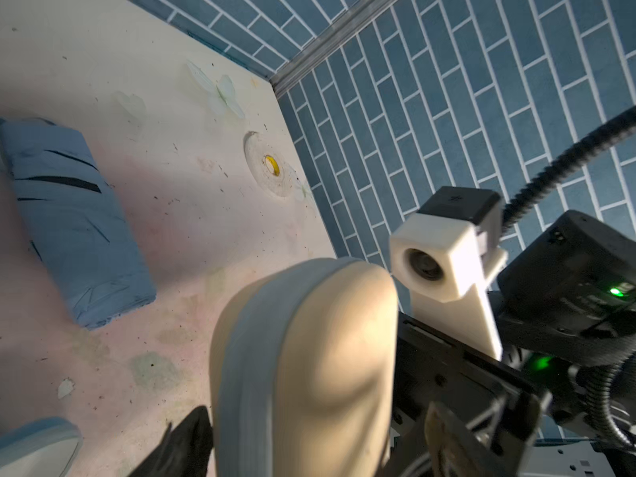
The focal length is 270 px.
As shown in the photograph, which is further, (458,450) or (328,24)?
(328,24)

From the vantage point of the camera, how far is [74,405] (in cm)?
19.5

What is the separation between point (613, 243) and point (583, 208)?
49.6 centimetres

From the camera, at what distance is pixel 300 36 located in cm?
60.4

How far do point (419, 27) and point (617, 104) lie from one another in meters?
0.38

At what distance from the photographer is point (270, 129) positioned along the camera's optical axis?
1.964ft

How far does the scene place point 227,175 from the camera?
429 mm

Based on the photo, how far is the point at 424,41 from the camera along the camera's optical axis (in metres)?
0.58

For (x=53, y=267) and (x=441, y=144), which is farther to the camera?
(x=441, y=144)

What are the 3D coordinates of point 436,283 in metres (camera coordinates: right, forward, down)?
(0.050, 0.111, 0.018)

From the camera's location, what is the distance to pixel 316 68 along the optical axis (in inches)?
26.93

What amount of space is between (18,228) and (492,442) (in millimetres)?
338

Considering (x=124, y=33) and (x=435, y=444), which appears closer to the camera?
(x=435, y=444)

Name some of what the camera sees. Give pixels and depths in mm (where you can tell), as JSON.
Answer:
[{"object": "sleeve", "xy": [317, 363]}, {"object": "light blue umbrella", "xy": [72, 223], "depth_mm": 206}]

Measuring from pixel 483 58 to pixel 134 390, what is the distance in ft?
2.42

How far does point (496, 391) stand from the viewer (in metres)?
0.12

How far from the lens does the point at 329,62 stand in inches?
26.33

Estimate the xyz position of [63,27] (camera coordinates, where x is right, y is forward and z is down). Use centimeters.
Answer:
(-26.4, 29.1, -20.4)
